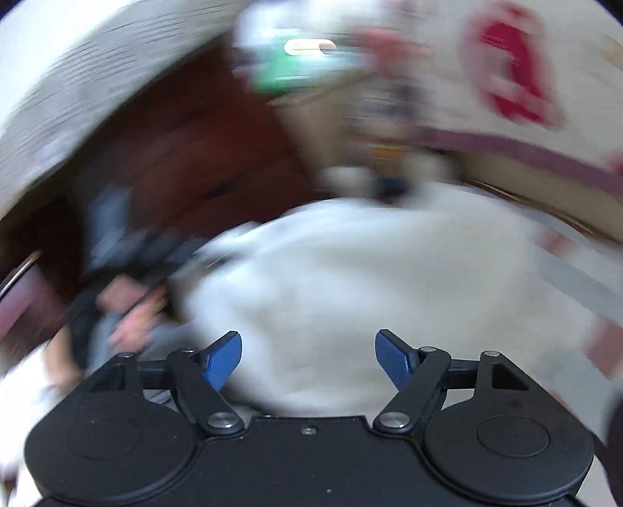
As far as I can tell, the spot at pixel (536, 191) is 0.45 metres from the camera.
In camera coordinates, the spot at pixel (403, 33) has a depth of 0.52 metres.
The spot at pixel (477, 71) has a depth from the camera of 0.42 metres.
The spot at pixel (254, 205) appears at a camera distance of 0.63 metres.
As the crow flies, the spot at pixel (169, 50) to the spot at pixel (254, 205) is 0.39 metres.
Seen from the camera, the spot at pixel (169, 50) lies at a depth of 0.37 metres.
The camera sees the spot at pixel (381, 141) at a depth of 0.68 metres.
